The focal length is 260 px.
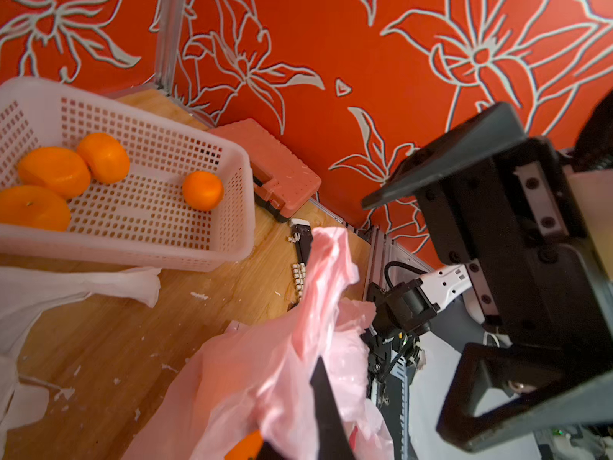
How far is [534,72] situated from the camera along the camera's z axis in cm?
49.7

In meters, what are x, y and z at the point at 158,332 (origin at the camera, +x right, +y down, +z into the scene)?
(-0.208, 0.133, 0.365)

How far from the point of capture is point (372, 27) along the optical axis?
532mm

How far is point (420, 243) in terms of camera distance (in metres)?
0.798

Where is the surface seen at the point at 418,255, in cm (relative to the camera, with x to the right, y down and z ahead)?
(35.6, 7.4, 82.4)

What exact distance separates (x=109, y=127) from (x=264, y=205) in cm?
31.2

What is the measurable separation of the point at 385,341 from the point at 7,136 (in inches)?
27.04

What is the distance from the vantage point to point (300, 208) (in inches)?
26.64

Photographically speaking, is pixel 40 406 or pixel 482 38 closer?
pixel 40 406

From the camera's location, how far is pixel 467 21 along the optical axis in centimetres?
48.4

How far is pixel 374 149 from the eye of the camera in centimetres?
67.3

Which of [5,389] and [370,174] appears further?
[370,174]

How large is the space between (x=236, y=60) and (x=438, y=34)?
469 millimetres

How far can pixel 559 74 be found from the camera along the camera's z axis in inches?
19.21

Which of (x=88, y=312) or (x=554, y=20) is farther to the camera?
(x=554, y=20)

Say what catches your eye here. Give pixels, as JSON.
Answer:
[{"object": "perforated basket", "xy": [134, 255]}]

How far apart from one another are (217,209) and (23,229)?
0.282m

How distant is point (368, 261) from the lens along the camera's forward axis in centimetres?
68.7
